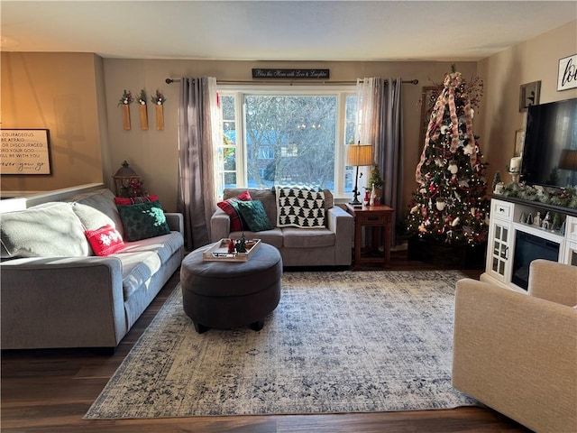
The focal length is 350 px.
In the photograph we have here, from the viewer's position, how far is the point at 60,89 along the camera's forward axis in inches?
162

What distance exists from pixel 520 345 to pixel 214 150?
12.2 feet

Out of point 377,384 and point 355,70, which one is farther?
point 355,70

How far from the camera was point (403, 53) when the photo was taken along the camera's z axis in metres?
4.11

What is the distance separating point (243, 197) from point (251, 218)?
406 mm

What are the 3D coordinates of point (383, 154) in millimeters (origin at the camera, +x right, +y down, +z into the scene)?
(1214, -788, 4523)

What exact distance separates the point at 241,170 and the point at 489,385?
3621 millimetres

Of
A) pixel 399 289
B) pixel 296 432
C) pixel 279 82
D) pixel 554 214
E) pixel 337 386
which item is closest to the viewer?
pixel 296 432

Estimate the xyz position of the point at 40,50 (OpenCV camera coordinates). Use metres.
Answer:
(-2.78, -1.85, 3.96)

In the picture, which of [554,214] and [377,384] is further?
[554,214]

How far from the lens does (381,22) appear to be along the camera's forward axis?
3066mm

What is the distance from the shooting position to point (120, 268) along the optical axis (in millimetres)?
2336

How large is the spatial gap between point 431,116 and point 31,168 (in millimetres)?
4729

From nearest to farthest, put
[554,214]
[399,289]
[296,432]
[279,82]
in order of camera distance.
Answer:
[296,432], [554,214], [399,289], [279,82]

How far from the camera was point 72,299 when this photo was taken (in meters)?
2.21

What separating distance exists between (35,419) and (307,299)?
2.04m

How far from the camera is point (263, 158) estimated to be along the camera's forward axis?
4656 millimetres

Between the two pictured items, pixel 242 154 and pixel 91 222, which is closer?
pixel 91 222

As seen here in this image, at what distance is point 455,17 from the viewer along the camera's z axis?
2971mm

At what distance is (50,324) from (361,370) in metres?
1.96

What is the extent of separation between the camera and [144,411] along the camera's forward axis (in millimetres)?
1821

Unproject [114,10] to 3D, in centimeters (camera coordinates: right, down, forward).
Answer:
(-138, -163, 280)

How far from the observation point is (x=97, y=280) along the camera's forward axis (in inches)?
86.8
